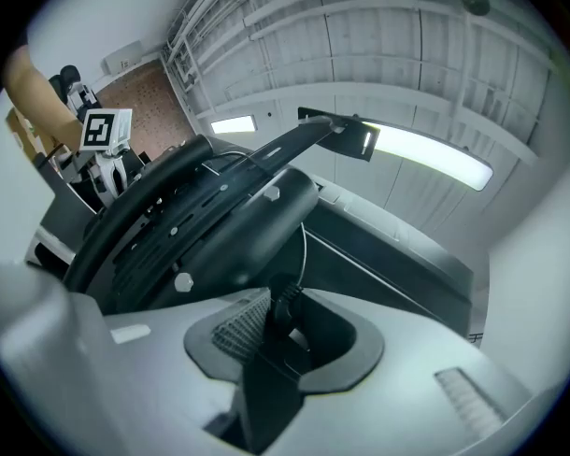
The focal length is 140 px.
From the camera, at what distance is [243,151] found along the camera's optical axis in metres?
0.432

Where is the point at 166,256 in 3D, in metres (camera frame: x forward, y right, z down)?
(0.139, -0.140, 0.035)

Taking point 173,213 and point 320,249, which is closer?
point 320,249

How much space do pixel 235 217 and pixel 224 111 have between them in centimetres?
272.7

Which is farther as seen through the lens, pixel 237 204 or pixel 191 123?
pixel 191 123

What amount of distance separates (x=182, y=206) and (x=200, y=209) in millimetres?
39

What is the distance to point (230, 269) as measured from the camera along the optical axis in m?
0.091

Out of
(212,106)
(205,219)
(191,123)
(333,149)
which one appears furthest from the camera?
(191,123)

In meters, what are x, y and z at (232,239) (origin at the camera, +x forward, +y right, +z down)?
(0.097, -0.037, 0.008)

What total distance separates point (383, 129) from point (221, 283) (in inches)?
41.24

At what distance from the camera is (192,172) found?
0.687 feet

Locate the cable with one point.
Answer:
[285, 306]

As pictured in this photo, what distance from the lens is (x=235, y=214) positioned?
0.365ft

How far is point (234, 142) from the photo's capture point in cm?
242.9

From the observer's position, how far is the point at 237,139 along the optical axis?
90.44 inches

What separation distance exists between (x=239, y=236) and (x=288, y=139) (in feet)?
0.746

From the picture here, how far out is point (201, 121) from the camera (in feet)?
7.865

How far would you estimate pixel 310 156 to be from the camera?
1.659 meters
